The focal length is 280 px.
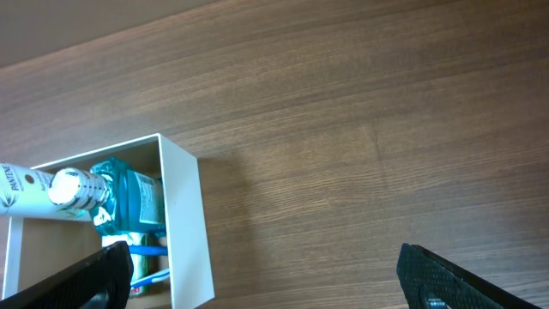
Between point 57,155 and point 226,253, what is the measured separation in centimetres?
32.5

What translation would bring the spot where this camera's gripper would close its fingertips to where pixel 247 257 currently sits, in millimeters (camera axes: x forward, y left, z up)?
(256, 31, -97)

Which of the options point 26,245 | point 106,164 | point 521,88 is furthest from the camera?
point 521,88

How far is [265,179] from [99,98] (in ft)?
1.057

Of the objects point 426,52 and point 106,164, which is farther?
point 426,52

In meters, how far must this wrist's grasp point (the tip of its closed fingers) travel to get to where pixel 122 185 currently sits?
0.222

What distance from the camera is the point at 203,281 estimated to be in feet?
1.060

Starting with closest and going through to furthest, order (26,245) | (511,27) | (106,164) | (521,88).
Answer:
(106,164), (26,245), (521,88), (511,27)

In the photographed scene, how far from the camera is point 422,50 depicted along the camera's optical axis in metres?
0.397

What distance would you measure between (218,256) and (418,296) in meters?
0.308

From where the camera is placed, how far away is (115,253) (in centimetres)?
8.4

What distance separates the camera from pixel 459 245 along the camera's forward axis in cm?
31.8

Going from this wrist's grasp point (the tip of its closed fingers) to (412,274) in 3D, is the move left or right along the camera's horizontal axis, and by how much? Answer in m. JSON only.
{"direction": "right", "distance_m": 0.045}

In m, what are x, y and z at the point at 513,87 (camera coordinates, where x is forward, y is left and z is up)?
(0.361, -0.316, 0.086)

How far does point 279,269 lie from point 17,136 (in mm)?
491

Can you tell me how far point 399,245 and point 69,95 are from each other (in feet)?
1.846

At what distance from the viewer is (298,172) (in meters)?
0.373

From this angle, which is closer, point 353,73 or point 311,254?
point 311,254

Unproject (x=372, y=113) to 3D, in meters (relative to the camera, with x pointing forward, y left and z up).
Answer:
(0.381, -0.138, 0.055)

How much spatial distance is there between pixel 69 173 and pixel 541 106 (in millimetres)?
526

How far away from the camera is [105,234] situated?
0.850 ft

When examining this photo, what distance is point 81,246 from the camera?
38.2 cm

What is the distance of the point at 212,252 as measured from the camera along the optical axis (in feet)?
1.181

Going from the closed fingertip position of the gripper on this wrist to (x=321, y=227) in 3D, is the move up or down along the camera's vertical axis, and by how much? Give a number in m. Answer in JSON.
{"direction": "down", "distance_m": 0.058}

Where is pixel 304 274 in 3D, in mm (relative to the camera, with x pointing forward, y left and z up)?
(335, -40, -146)

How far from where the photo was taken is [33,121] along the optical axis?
473 millimetres

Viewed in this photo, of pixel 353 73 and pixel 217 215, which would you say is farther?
pixel 353 73
